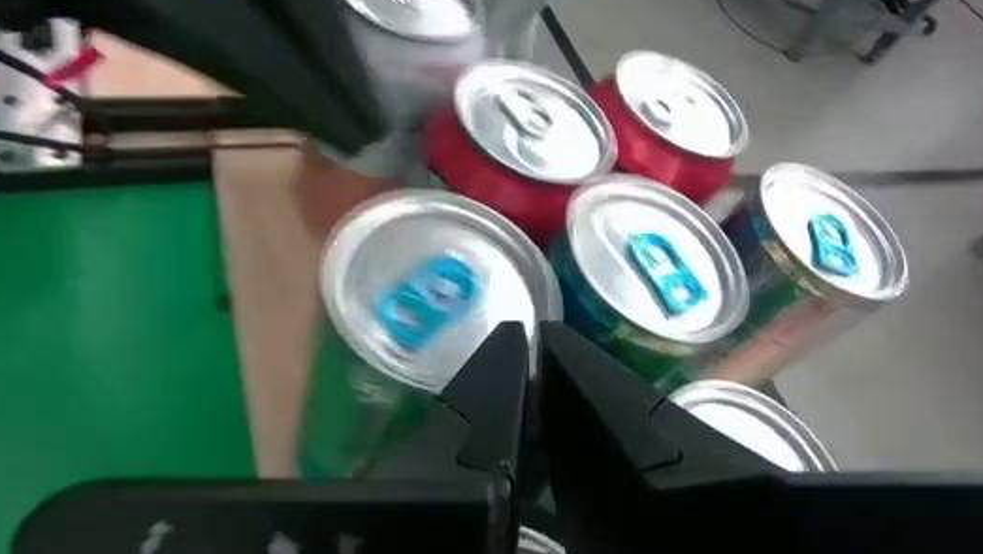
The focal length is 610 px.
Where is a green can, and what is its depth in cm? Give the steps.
Position in the image: (644, 259)
Opposite edges: (567, 220), (729, 333)
Size in the image = sqrt((729 - 567)^2 + (333 - 220)^2) = 198 px
Actual size ≈ 4.9 cm
Distance = focal length * actual size / size in the image = 610 * 4.9 / 198 = 15.1 cm
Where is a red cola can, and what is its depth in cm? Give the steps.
Position in the image: (669, 108)
Opposite edges: (594, 88), (736, 155)
Size in the image = sqrt((736 - 594)^2 + (155 - 88)^2) = 157 px
Actual size ≈ 5.6 cm
Distance = focal length * actual size / size in the image = 610 * 5.6 / 157 = 21.8 cm
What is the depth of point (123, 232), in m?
0.418
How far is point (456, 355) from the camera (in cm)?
12.7
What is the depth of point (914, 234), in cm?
224.1
